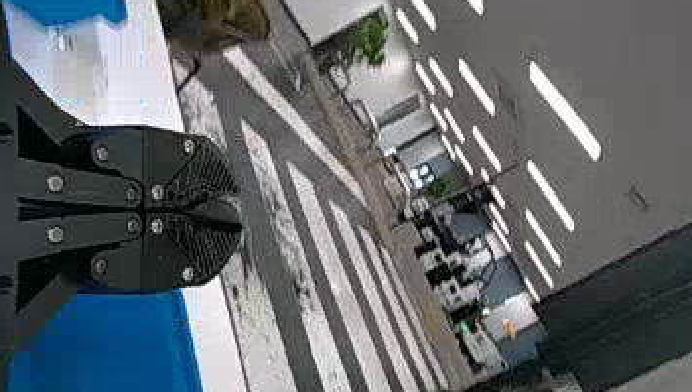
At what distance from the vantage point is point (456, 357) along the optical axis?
6.708m

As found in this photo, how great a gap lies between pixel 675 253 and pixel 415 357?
3963 mm

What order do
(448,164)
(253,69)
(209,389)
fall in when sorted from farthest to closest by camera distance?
(448,164) > (253,69) > (209,389)

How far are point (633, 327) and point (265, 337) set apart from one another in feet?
5.193

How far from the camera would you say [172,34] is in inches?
70.80

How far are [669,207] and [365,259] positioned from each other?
9.975 ft

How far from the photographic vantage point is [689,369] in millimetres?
1753

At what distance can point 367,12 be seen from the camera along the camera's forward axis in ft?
24.447

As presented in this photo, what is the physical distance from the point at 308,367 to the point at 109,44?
2.120m

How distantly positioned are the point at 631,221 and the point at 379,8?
532.0cm

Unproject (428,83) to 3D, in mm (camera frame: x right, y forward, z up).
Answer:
(1499, 7659, 2019)

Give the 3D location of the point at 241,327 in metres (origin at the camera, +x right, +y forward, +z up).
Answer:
(-0.474, 1.977, -0.606)

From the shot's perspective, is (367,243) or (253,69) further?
(367,243)

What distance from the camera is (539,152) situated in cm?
588.0

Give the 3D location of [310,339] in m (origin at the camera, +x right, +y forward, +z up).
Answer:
(-0.210, 2.582, -0.870)

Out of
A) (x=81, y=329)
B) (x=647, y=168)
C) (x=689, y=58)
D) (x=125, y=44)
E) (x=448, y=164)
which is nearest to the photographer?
(x=81, y=329)

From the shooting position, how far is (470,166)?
7.766 m

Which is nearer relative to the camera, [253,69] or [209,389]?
[209,389]

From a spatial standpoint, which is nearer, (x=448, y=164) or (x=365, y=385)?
(x=365, y=385)

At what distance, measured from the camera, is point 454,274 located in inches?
363.96

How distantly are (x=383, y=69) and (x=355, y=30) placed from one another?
0.814 meters

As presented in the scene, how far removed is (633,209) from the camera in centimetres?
397.2

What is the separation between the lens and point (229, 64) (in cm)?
401.5
